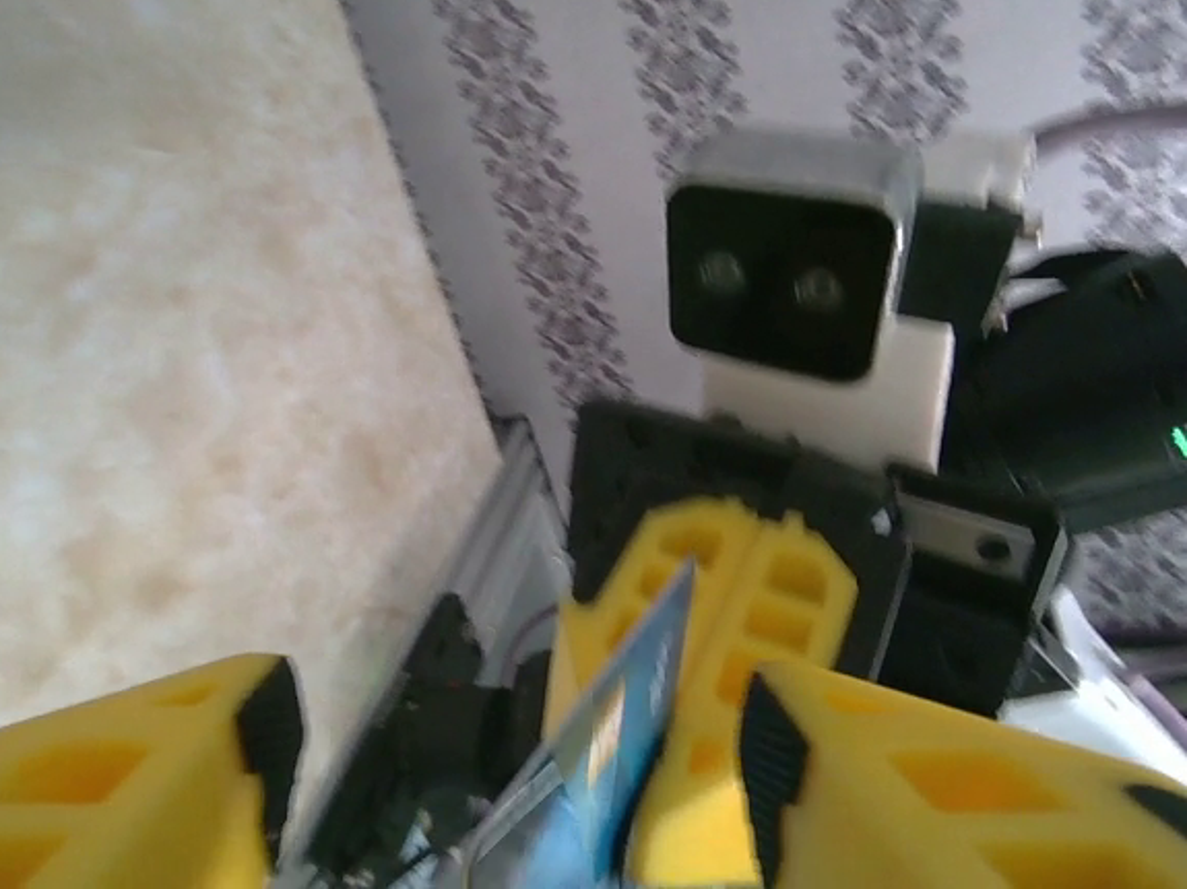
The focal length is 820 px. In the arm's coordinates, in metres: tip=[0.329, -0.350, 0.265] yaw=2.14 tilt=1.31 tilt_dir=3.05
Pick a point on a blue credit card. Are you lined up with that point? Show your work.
Blue credit card: pixel (556, 836)
Going straight down, the gripper lands at: (519, 697)
Offset right in the image ≈ 0.009 m
Offset up in the image ≈ -0.015 m
Image right, in the arm's axes = (cos(yaw), sin(yaw)) = (cos(2.14), sin(2.14)) = (-0.539, 0.842)
Image up, in the arm's axes = (-sin(yaw), cos(yaw)) = (-0.842, -0.539)
Move = offset right × image right + offset up × image up = 0.009 × (-0.539, 0.842) + (-0.015) × (-0.842, -0.539) = (0.008, 0.016) m
New position = tip + move = (0.329, -0.350) + (0.008, 0.016) = (0.337, -0.334) m
Distance to move = √(0.008² + 0.016²) = 0.018 m
Lined up (within 0.02 m)? 0.018 < 0.02, so yes
